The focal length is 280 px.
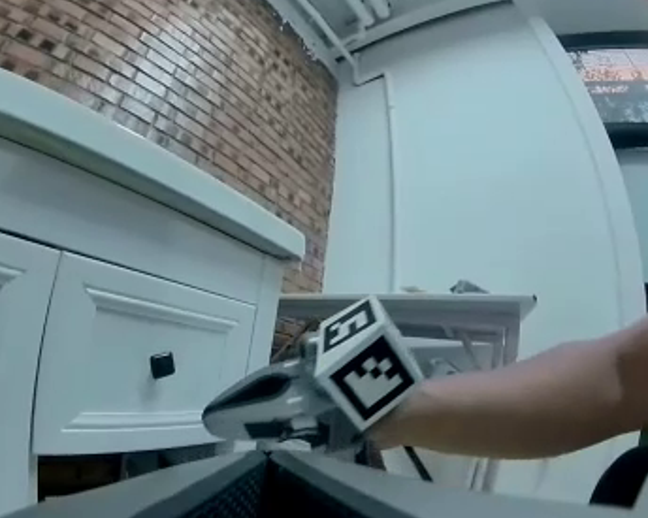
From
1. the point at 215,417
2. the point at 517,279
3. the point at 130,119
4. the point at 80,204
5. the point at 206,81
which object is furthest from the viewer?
the point at 517,279

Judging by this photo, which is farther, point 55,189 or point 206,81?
point 206,81

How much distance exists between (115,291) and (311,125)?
56.37 inches

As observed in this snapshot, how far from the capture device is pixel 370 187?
4.749ft

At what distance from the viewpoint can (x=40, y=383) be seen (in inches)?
6.87

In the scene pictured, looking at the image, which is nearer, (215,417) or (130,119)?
(215,417)

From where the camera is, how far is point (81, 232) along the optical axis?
0.772ft

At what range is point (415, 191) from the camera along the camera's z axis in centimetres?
132.6

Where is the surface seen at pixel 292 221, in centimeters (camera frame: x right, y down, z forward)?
(-13.3, -16.8, 125.7)

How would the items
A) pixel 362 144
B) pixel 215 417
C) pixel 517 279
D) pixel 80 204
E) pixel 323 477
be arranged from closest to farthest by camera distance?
1. pixel 323 477
2. pixel 215 417
3. pixel 80 204
4. pixel 517 279
5. pixel 362 144

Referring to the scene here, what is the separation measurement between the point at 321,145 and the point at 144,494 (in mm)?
1622

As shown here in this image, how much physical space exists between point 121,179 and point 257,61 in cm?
122.2

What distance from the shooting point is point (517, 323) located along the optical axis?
1.893ft

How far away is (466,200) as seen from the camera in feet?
3.951

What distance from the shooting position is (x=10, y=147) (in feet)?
0.573

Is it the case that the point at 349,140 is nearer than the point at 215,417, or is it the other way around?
the point at 215,417

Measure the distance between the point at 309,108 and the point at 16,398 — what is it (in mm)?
1644

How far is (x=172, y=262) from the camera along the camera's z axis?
0.327 m

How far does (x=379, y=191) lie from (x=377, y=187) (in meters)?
0.027

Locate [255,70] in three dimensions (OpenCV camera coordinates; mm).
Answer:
(-265, -851, 1157)

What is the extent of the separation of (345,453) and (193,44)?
1.288 m

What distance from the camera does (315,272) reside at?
1.363 m

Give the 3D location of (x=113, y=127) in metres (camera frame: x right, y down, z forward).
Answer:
(-0.212, -0.151, 0.241)
